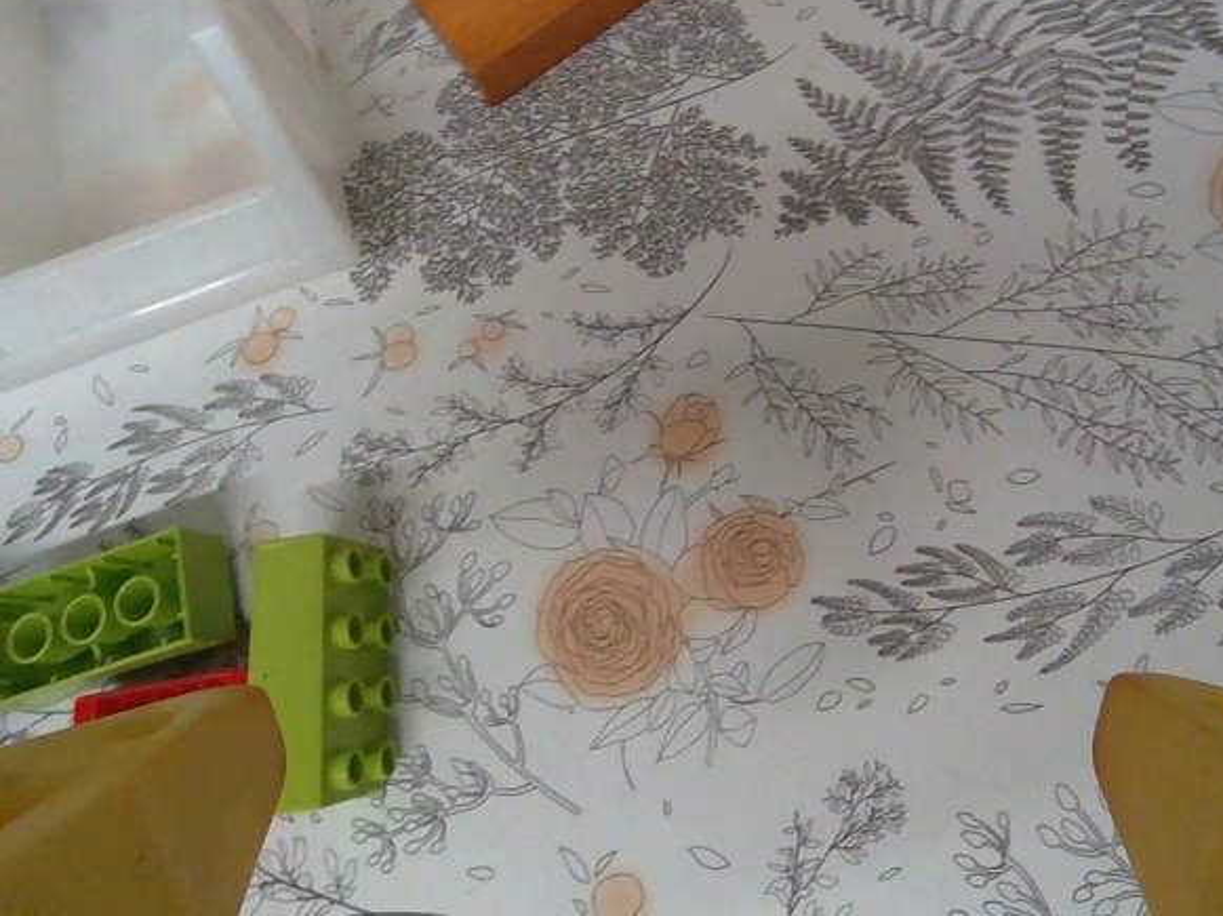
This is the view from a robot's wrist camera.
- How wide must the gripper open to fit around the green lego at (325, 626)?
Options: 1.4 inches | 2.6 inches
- 1.4 inches
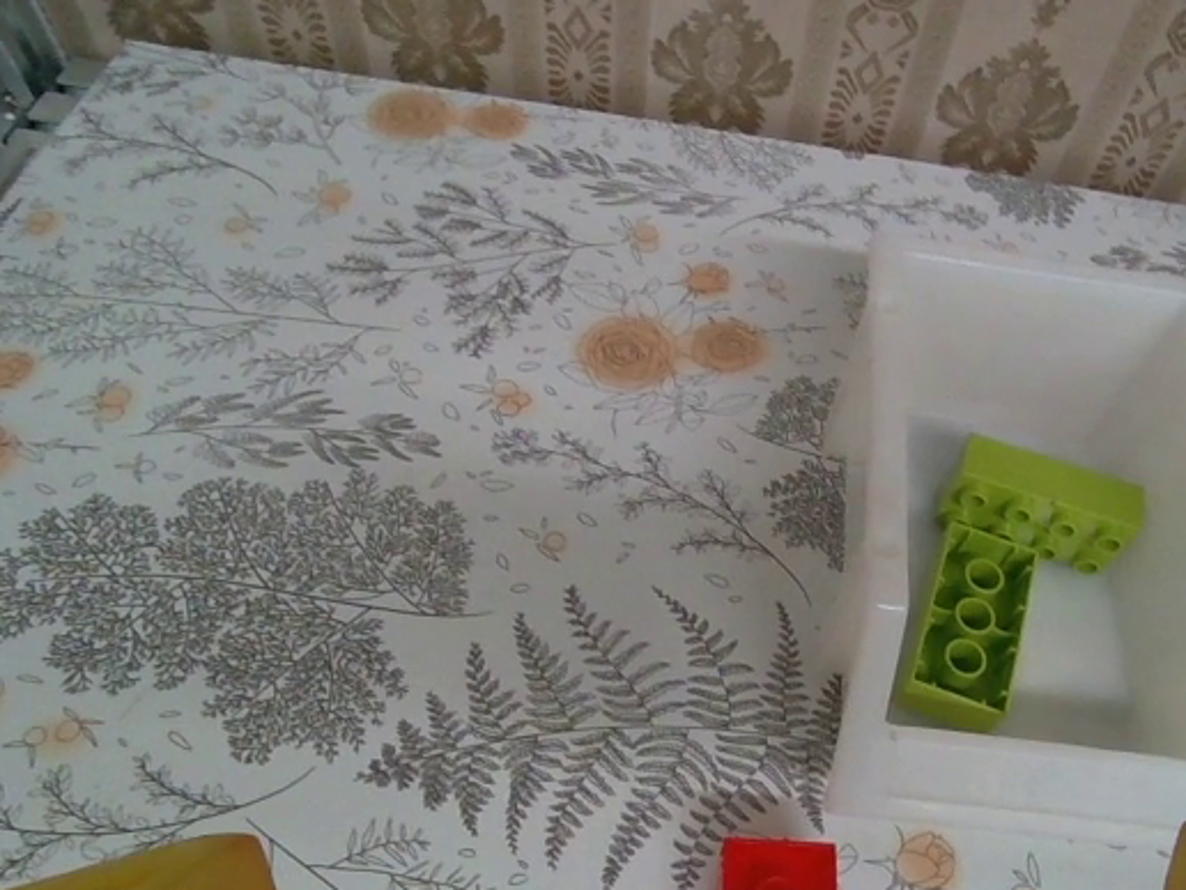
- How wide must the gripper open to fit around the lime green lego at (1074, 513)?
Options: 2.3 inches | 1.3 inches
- 1.3 inches
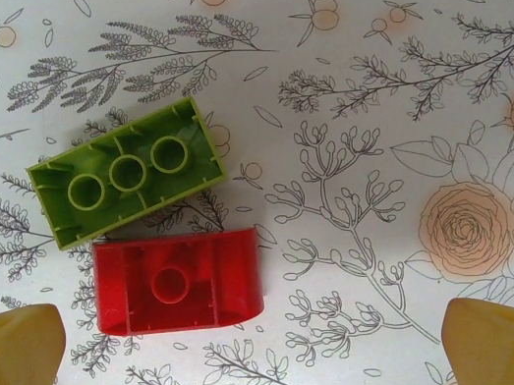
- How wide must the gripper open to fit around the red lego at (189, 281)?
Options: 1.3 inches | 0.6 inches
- 1.3 inches
